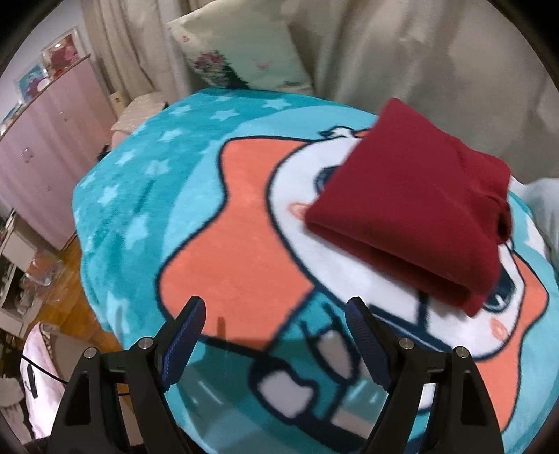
(1) Need depth of the teal cartoon blanket at (x=217, y=244) from the camera. Measure in millimeters. Digits only.
Solution: 203
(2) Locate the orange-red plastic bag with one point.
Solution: Orange-red plastic bag not visible
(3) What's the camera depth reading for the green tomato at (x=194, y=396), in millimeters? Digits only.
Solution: Not in this picture
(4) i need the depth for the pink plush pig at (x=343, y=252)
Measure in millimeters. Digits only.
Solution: Pink plush pig not visible
